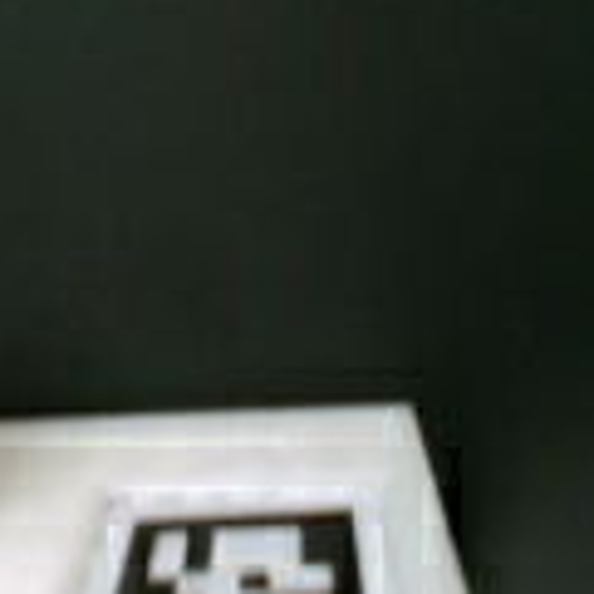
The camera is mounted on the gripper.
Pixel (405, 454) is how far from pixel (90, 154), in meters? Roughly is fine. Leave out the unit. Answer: 0.04
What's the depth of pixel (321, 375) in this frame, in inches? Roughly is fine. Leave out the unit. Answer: 4
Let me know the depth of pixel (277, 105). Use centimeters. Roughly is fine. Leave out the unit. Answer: 9
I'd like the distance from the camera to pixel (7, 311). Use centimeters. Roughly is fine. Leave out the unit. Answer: 9
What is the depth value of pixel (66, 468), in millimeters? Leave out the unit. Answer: 79
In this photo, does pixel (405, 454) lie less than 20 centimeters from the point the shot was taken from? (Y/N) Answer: Y
